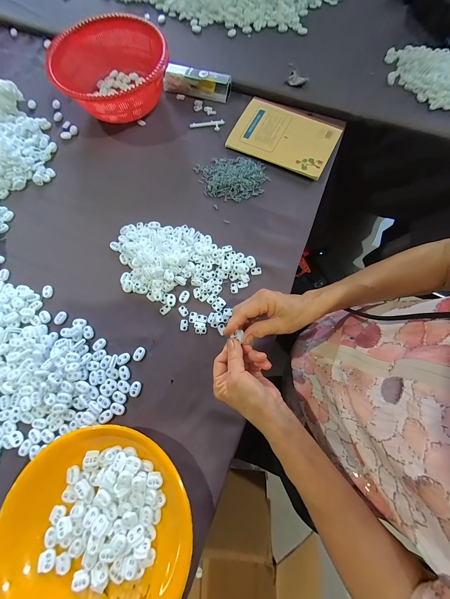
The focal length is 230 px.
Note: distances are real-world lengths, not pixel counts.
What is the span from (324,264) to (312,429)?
28.60 inches

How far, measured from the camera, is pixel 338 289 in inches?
12.55

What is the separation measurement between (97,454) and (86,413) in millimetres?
60

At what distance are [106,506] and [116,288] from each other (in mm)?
315

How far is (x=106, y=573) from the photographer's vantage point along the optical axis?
0.303m

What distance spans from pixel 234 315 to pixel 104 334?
0.773 feet

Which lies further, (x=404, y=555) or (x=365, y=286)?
(x=365, y=286)

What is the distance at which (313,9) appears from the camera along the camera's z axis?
1.843ft

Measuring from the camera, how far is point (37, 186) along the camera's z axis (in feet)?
1.556

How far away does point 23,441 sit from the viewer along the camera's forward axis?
1.161 feet

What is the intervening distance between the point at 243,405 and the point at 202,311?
17.3 cm

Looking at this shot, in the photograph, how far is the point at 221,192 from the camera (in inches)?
17.67

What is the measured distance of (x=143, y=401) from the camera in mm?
363

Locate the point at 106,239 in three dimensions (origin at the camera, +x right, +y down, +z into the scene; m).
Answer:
(-0.225, -0.115, 0.433)

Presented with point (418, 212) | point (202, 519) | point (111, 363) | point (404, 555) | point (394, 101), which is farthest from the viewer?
point (418, 212)

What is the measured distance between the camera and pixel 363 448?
249 millimetres

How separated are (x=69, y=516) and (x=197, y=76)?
0.838 metres

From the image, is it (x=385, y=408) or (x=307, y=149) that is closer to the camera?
(x=385, y=408)

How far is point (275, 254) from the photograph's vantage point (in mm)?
411

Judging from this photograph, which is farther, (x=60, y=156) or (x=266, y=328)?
(x=60, y=156)

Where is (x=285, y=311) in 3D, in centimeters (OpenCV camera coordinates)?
(7.9, 1.4, 29.6)

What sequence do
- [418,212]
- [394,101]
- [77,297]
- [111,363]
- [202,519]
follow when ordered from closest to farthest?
[202,519], [111,363], [77,297], [394,101], [418,212]

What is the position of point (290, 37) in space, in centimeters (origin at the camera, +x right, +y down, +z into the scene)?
(16.7, -66.8, 55.4)
